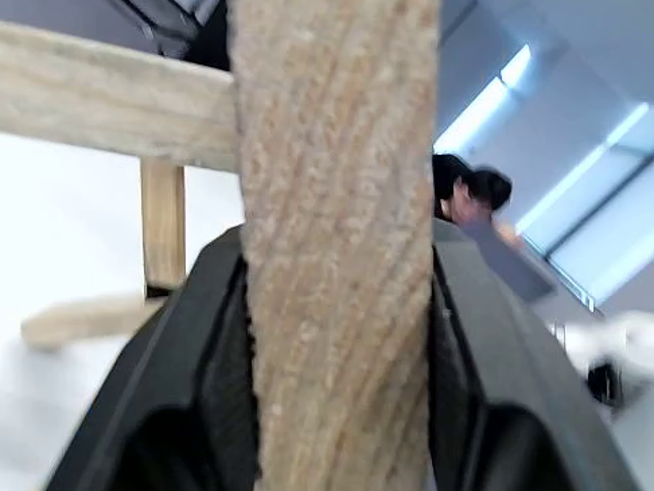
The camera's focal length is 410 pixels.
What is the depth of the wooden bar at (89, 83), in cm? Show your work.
Real size ~ 2.0 cm
Edge pixels: (79, 145), (97, 42)
Size in the image = sqrt((97 - 79)**2 + (145 - 42)**2) = 105 px
Distance = focal length * real size / size in the image = 410 * 2.0 / 105 = 7.8 cm
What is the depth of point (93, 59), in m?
0.078
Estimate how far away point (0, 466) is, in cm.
20.6
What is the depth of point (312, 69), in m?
0.066
